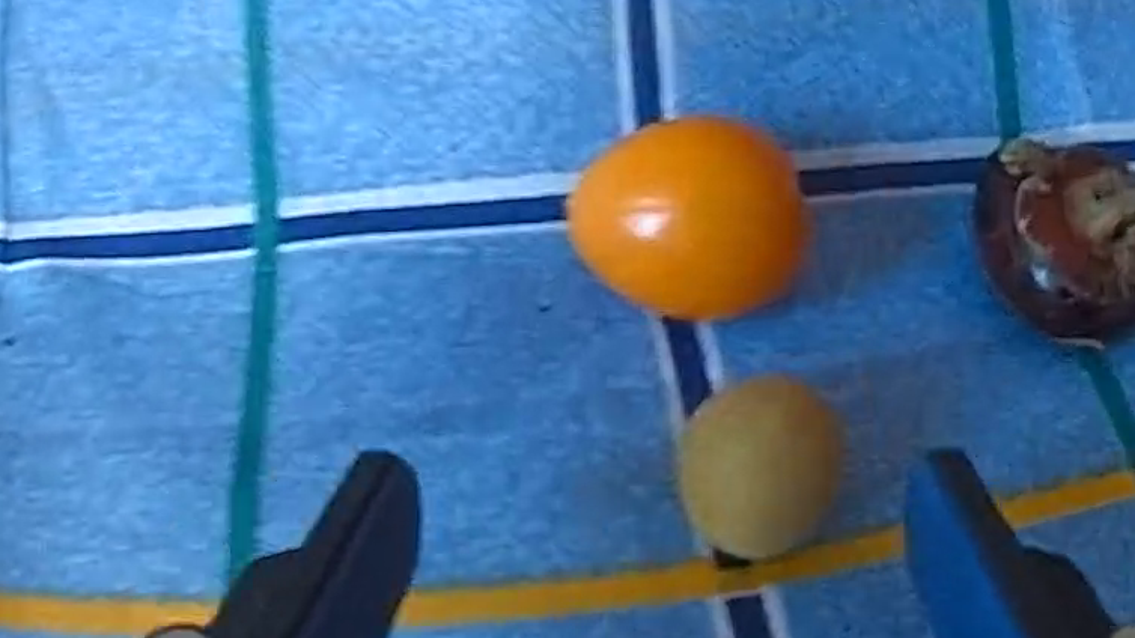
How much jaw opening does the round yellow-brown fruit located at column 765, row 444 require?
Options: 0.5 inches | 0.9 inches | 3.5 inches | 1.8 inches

0.9 inches

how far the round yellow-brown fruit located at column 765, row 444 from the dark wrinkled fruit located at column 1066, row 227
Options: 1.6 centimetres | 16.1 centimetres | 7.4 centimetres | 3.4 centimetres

7.4 centimetres

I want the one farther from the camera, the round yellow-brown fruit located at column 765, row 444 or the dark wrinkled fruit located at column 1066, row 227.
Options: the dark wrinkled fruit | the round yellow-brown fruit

the dark wrinkled fruit

